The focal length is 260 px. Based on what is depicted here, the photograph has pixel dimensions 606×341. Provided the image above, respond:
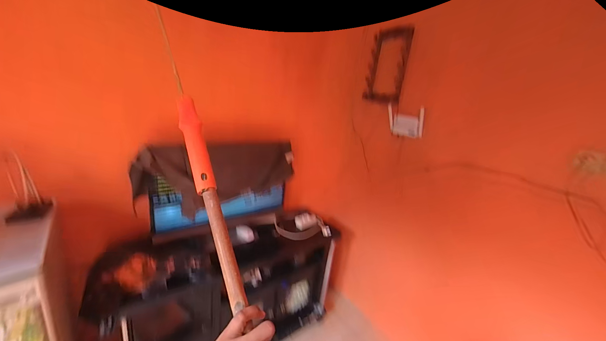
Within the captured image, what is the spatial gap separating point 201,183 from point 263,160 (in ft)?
3.383

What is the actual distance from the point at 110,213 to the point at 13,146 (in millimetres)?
436

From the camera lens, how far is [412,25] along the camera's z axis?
1.419 metres

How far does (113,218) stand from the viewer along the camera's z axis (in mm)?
1251

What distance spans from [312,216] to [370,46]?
1149 millimetres

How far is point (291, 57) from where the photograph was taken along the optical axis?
1675 millimetres

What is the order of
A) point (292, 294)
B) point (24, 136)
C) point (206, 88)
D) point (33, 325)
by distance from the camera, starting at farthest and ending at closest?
point (292, 294)
point (206, 88)
point (24, 136)
point (33, 325)

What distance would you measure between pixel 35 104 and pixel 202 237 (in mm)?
868

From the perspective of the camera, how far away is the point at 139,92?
1.293 metres

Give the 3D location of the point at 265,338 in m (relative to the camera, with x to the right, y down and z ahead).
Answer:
(-0.046, 0.205, 0.313)

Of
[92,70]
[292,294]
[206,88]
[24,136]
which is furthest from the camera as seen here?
[292,294]

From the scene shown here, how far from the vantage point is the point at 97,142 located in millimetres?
1224

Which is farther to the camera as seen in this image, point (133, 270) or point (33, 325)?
point (133, 270)

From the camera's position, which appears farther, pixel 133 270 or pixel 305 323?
pixel 305 323

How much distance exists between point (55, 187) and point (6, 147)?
21.6 centimetres

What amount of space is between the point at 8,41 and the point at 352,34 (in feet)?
5.310

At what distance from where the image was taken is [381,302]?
1.797 metres

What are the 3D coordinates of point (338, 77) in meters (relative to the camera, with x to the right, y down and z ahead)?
(0.247, -0.647, 1.780)

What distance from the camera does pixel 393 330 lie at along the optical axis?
1686mm

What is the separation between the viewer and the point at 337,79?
179.0cm

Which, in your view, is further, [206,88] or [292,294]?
[292,294]

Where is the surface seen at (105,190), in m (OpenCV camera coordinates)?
(-0.958, 0.097, 1.246)

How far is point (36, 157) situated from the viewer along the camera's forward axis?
3.506 feet
